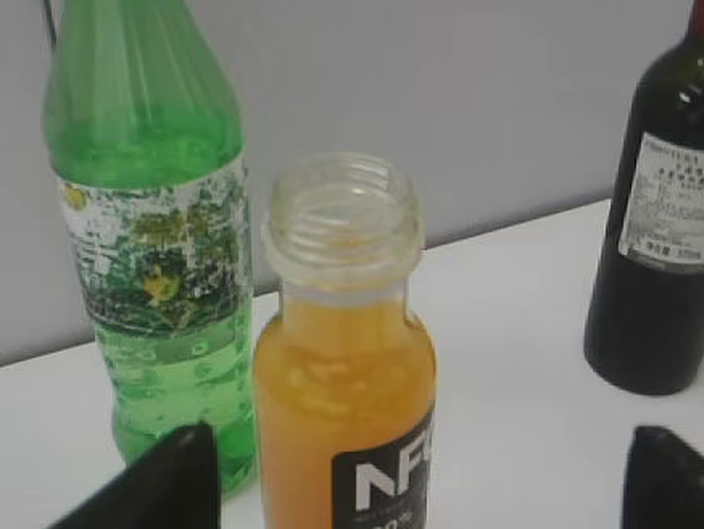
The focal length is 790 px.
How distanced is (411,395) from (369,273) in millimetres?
38

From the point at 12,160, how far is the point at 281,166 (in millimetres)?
127

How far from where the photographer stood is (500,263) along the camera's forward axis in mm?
470

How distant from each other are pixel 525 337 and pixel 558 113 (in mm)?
163

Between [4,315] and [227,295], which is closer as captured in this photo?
[227,295]

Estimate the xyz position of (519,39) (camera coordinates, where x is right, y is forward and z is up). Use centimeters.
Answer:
(9.6, 45.2, 12.9)

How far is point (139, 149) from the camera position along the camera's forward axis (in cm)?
24.8

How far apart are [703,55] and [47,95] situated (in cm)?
24.8

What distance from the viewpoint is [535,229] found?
509 mm

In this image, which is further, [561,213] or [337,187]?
[561,213]

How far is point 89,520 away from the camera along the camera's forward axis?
0.091 metres

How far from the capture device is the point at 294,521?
21.9 centimetres

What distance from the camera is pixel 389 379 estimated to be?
19.4cm

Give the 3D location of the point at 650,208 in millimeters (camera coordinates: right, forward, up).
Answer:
(132, 343, 25)

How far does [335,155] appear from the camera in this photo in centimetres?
43.6

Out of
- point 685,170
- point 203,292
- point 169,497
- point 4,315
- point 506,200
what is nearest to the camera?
point 169,497

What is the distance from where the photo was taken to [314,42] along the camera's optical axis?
15.51 inches

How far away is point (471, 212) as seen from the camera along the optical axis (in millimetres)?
506

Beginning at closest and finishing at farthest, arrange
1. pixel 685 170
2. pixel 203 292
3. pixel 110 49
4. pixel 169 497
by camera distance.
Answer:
pixel 169 497 < pixel 110 49 < pixel 203 292 < pixel 685 170

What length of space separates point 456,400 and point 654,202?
0.127 metres

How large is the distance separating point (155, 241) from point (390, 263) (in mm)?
110

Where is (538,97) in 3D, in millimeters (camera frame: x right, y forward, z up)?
(115, 482, 103)

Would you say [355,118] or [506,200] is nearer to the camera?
[355,118]
